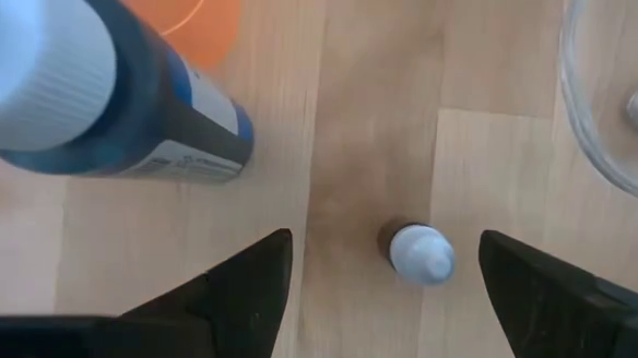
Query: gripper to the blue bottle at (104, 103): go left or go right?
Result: left
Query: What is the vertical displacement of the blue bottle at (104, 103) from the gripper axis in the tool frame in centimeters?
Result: up 5.0
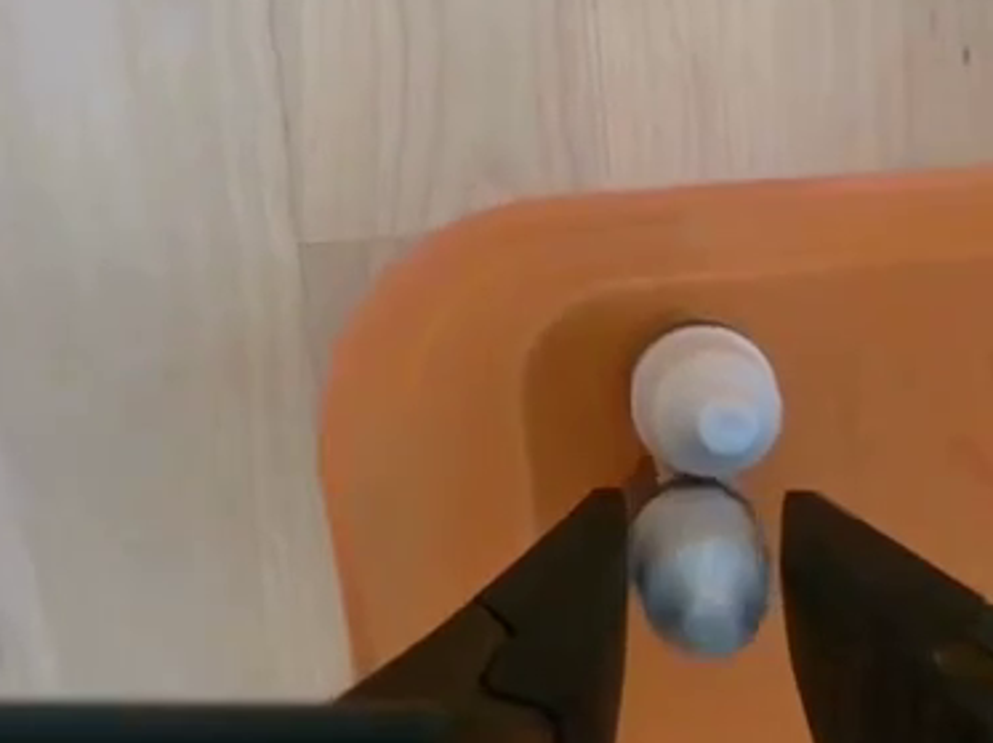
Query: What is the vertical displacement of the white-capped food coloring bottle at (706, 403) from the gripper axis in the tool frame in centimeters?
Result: up 1.8
